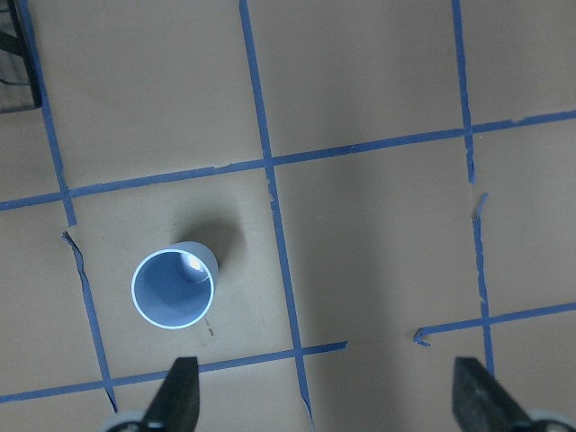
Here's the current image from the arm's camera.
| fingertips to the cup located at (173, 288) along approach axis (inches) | 13 |
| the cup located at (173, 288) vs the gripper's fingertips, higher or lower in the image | higher |
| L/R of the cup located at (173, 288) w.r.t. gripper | left |
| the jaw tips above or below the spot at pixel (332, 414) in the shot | above |
